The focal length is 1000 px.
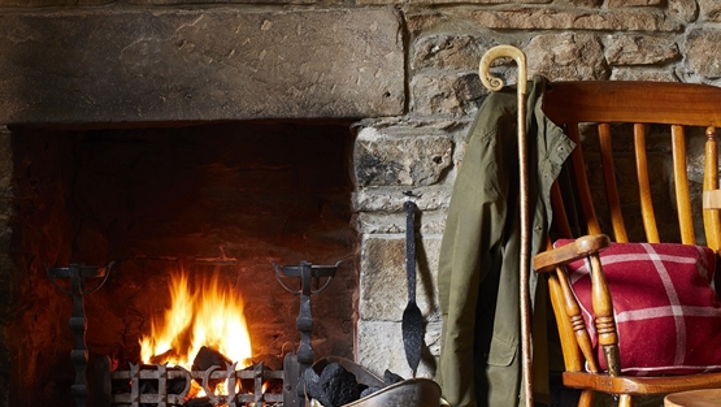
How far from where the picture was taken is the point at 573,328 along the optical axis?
2501 mm

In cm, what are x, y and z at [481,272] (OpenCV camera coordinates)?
(33, 19, 275)

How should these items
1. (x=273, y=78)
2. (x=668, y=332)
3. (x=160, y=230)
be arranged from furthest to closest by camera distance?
(x=160, y=230) → (x=273, y=78) → (x=668, y=332)

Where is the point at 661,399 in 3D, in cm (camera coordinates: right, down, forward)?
(92, 60, 306)

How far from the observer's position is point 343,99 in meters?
2.98

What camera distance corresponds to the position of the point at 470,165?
2.77 m

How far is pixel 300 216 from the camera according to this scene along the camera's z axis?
11.9 feet

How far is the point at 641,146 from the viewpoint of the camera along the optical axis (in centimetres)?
293

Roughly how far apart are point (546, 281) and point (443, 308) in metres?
0.30

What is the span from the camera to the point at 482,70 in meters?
2.69

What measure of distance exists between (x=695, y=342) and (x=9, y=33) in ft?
6.88

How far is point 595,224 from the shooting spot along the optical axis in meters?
2.84

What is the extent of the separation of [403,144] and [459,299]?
0.53m

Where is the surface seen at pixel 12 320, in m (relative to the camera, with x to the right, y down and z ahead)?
(-1.06, 0.36, 2.98)

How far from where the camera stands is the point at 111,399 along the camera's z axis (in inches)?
125

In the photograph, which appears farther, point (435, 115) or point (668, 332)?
point (435, 115)

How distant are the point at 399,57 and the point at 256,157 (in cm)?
84

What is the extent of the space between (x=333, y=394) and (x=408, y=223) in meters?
0.58

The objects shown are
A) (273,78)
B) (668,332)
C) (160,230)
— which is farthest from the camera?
(160,230)

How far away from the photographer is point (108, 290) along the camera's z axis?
354 centimetres

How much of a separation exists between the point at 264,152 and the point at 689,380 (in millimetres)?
1779

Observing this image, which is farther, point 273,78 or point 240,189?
point 240,189

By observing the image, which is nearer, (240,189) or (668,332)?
(668,332)
